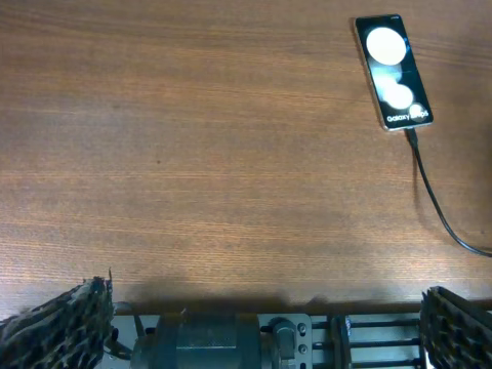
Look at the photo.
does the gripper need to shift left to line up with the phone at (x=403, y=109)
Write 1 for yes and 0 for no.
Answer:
0
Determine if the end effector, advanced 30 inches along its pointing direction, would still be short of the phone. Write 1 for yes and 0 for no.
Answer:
0
